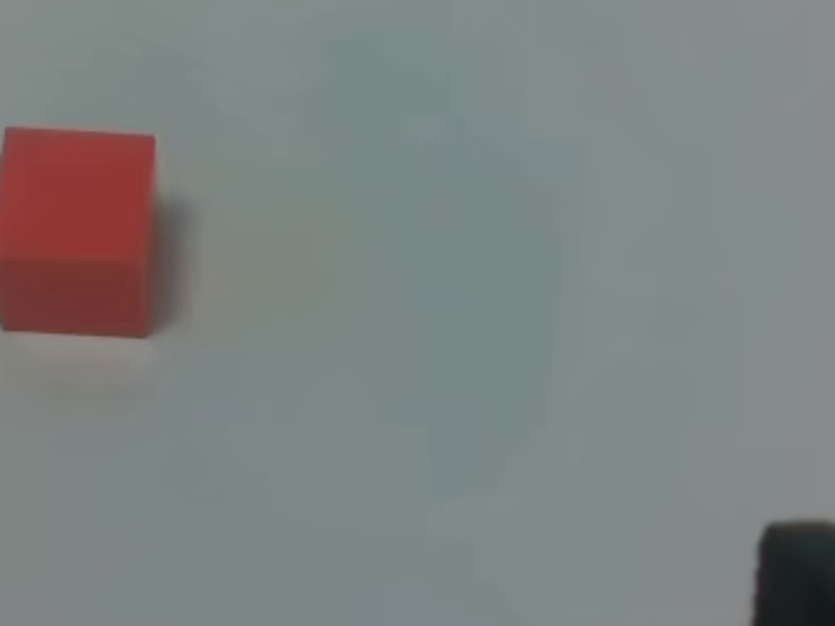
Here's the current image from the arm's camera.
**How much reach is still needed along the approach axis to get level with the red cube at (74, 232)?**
Approx. 25.0 cm.

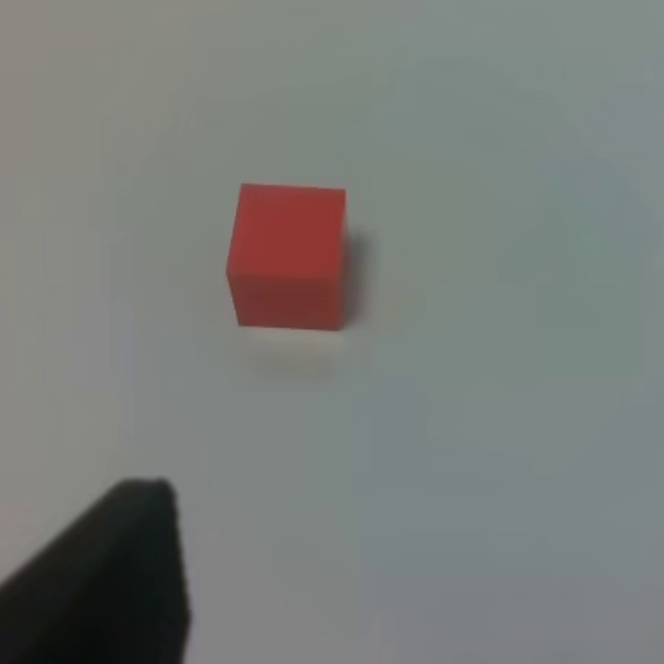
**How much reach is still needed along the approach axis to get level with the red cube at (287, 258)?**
Approx. 24.9 cm.

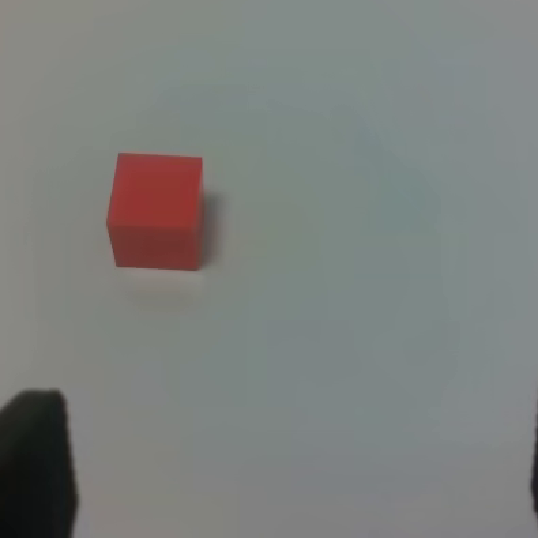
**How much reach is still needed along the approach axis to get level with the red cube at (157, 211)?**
Approx. 24.9 cm.

